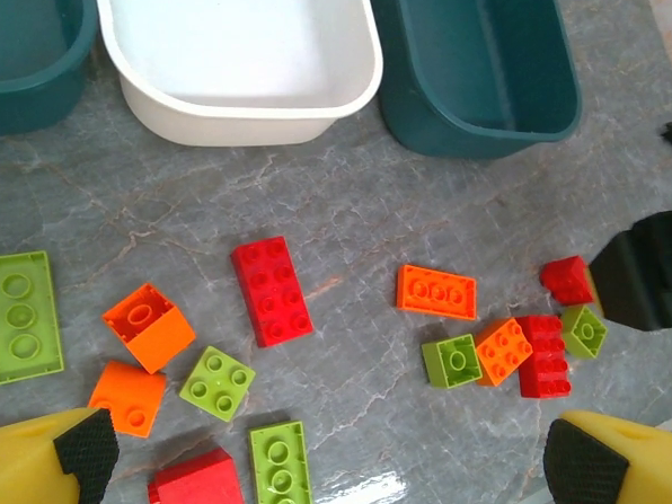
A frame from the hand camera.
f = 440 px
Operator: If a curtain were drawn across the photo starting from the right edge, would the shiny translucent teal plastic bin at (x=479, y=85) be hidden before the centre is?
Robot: yes
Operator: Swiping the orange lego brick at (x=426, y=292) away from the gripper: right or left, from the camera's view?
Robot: right
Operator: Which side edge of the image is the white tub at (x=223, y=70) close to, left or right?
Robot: left
